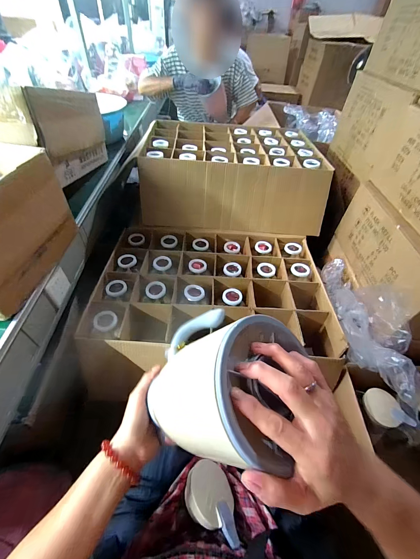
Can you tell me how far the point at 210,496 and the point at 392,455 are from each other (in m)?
0.748

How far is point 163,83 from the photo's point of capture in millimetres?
1210

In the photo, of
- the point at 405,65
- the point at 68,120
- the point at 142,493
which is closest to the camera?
the point at 142,493

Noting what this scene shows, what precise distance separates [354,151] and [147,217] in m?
0.828

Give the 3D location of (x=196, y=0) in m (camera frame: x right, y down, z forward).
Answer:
(-0.058, -1.181, 1.073)

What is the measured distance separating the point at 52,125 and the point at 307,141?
0.964 metres

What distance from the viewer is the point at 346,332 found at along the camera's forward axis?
0.626m

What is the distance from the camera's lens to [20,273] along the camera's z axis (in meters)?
0.481

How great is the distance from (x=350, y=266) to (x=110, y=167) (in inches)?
36.21

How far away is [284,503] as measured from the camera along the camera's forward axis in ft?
0.614

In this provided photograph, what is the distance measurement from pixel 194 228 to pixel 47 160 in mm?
495

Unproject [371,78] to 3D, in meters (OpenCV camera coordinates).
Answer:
(0.585, -0.730, 0.920)

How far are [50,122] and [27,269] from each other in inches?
14.15

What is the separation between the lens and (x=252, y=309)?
69.2 cm

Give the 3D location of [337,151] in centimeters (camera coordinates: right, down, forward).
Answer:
(56.3, -56.8, 112.6)

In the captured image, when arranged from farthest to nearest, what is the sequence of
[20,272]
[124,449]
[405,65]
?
1. [405,65]
2. [20,272]
3. [124,449]

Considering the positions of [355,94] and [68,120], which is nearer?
[68,120]

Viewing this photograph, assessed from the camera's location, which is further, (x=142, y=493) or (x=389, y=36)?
(x=389, y=36)

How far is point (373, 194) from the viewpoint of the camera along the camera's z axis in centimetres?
76.8

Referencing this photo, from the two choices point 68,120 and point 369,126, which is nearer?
point 68,120

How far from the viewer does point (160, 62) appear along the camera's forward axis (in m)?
1.229

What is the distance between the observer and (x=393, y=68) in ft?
2.685

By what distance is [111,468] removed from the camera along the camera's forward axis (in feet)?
1.045
